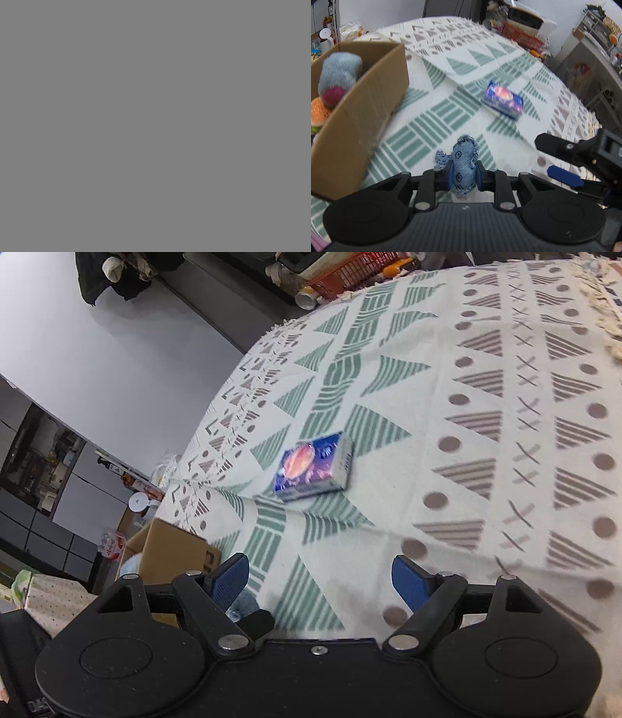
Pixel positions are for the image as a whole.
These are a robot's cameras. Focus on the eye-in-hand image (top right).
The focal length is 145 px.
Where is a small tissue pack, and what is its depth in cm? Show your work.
Location: (503, 100)
Edge pixels: (484, 90), (523, 110)
Size in pixels = sqrt((523 - 484)^2 + (110 - 90)^2) = 44 px
True size: about 7.0 cm
Depth = focal length * true size / size in pixels = 145 * 7.0 / 44 = 23.1 cm
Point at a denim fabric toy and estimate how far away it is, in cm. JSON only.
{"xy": [464, 161], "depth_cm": 13.2}
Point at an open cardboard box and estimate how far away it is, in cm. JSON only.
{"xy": [369, 108], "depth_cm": 11.8}
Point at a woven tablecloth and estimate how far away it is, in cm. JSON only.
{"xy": [486, 68], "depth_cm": 31.6}
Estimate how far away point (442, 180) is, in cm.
9.5
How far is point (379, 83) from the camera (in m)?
0.12
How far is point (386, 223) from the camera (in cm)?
4.3
